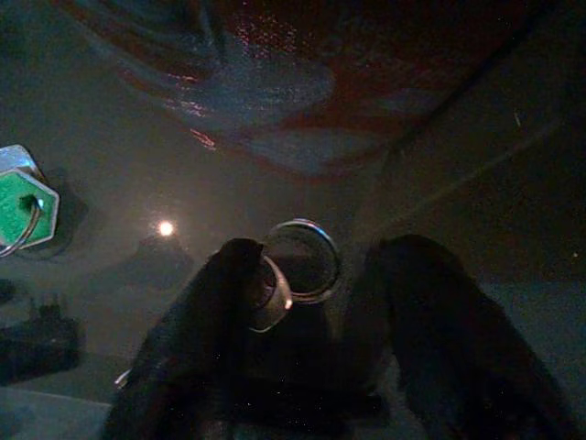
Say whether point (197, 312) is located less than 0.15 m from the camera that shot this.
yes
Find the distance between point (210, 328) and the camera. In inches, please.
2.7 in
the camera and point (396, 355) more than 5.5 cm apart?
yes
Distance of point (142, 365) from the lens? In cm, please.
6.2 cm
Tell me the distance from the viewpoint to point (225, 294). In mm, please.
75 mm
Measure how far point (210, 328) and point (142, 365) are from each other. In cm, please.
1.2 cm
